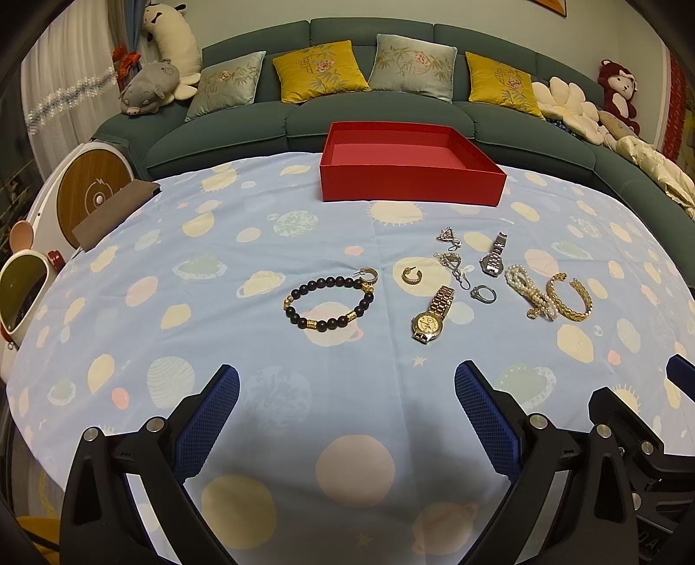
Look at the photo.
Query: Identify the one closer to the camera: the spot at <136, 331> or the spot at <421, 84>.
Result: The spot at <136, 331>
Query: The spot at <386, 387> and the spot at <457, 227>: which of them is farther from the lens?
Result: The spot at <457, 227>
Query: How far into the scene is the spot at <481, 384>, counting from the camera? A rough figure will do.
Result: 9 centimetres
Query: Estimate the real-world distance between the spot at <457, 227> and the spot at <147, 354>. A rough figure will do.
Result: 34 centimetres
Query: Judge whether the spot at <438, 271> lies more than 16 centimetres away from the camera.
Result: Yes
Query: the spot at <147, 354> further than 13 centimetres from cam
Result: Yes
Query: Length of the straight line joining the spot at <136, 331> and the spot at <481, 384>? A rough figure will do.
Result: 28 centimetres
